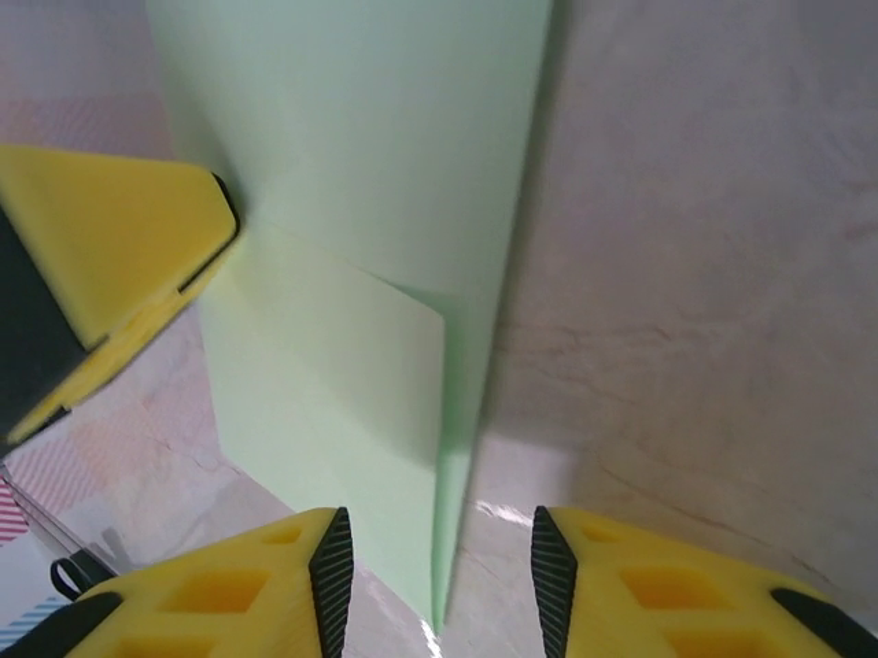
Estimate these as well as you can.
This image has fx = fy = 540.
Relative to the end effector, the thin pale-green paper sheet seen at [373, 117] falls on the left.
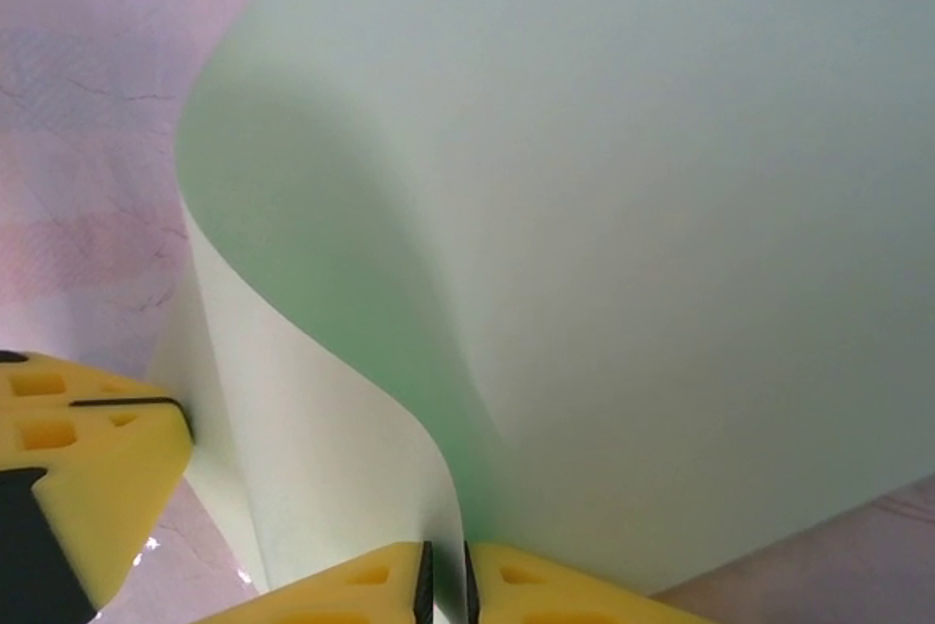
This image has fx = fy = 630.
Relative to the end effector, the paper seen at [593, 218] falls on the right.
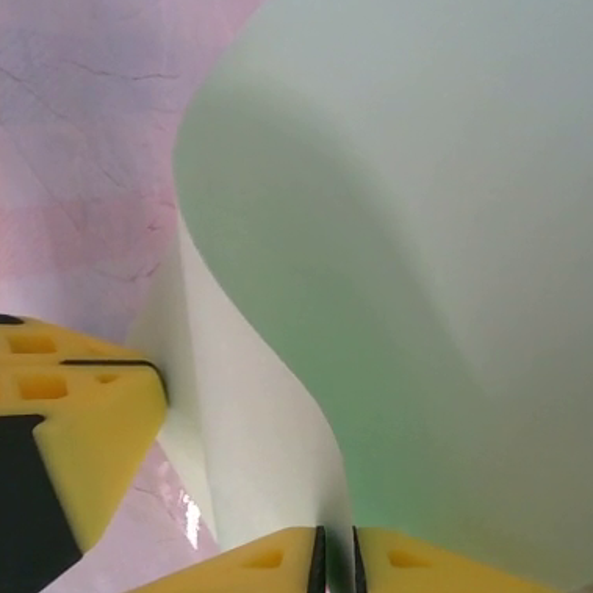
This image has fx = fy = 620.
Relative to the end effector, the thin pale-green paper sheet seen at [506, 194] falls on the right.
